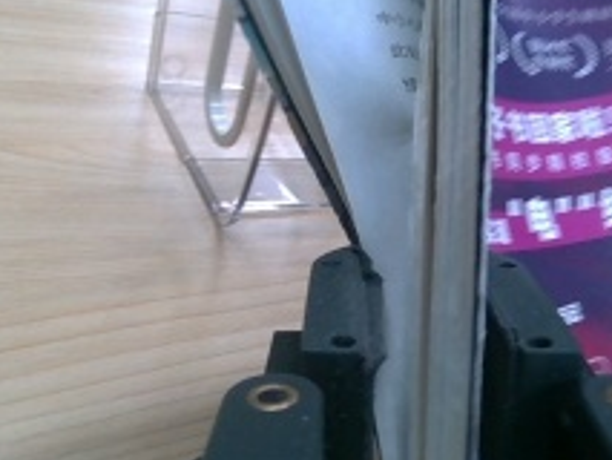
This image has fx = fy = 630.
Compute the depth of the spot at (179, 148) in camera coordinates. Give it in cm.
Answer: around 32.3 cm
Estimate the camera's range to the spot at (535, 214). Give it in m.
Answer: around 0.167 m
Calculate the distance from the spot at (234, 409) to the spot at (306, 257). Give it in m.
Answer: around 0.215 m
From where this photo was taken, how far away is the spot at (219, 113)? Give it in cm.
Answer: around 27.3 cm
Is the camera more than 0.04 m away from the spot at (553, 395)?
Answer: yes
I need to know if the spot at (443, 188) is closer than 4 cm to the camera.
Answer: no
